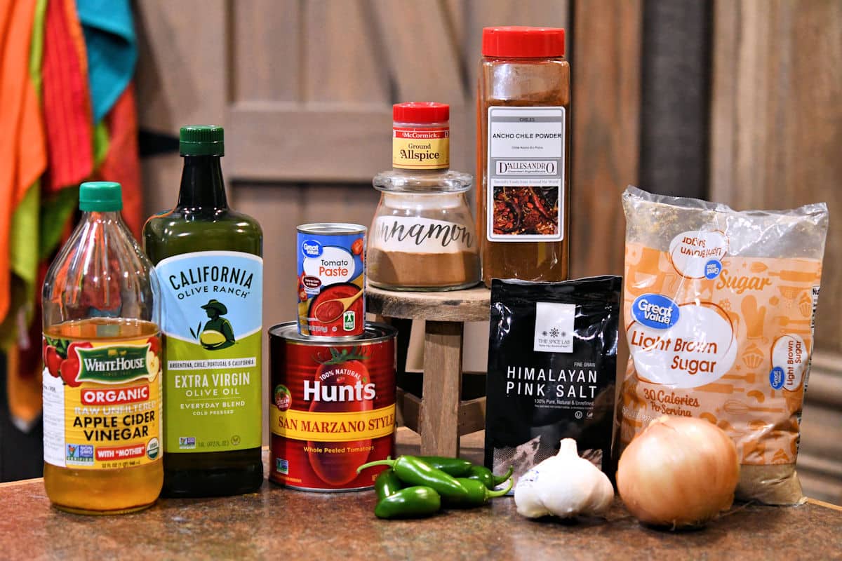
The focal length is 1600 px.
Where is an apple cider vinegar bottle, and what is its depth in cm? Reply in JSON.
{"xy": [100, 366], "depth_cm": 118.1}
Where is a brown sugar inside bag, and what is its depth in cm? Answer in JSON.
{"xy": [723, 325], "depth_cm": 125.3}
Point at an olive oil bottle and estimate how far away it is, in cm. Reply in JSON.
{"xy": [209, 329], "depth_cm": 123.8}
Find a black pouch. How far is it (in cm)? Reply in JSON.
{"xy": [551, 371], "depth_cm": 126.6}
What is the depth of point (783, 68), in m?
1.714
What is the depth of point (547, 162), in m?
1.295
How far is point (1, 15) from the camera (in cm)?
171.1
